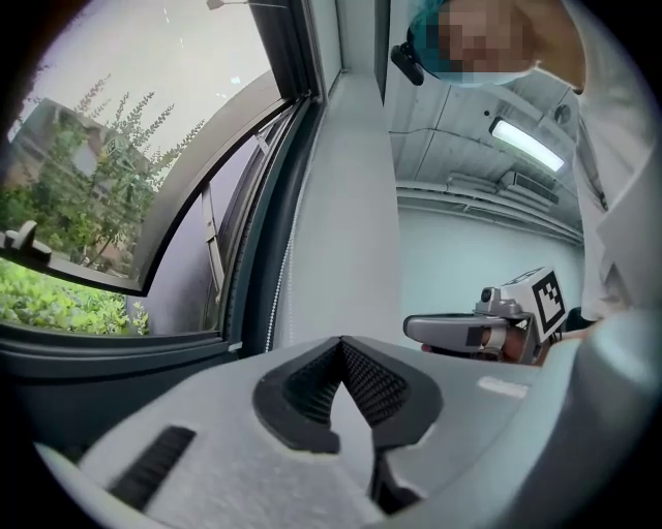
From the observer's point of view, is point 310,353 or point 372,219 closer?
point 310,353

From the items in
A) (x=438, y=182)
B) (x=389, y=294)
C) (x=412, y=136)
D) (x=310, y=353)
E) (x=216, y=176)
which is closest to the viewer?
(x=310, y=353)

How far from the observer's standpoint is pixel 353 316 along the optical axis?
277 mm

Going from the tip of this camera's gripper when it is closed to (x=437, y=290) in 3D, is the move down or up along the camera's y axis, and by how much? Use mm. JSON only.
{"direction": "down", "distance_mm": 266}

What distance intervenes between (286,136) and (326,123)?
0.237 m

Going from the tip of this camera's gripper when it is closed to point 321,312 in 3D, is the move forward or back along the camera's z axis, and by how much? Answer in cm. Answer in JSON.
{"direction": "forward", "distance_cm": 17.6}

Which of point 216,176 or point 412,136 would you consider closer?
point 216,176

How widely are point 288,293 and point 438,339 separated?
25.9 cm

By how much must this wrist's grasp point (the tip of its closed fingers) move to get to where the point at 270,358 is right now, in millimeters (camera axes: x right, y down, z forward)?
(-42, -3, -37)

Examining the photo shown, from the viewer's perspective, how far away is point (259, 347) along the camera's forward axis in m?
0.244

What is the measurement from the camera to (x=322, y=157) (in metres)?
0.384

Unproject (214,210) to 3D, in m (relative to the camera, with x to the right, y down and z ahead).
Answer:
(-0.311, -0.142, 0.339)

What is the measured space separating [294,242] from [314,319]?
0.165 meters

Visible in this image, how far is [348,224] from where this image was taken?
324 mm

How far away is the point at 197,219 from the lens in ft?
1.167

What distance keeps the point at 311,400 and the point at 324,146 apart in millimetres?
536

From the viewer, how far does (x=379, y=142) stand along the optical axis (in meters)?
0.377

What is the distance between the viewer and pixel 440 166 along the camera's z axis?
152.8 cm

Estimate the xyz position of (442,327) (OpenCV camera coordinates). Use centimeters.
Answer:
(10.7, 6.2, 12.9)

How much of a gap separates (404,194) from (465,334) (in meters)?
1.897

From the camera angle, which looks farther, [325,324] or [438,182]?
[438,182]

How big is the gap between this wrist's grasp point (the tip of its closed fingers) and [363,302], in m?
0.178

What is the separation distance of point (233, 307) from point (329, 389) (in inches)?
7.93

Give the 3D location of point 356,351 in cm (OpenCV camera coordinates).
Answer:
(1.4, 5.4, 8.8)

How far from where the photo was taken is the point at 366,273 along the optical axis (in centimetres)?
29.4

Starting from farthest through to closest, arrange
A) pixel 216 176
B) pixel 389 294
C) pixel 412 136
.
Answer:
pixel 412 136 → pixel 216 176 → pixel 389 294

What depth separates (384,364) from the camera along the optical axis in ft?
0.221
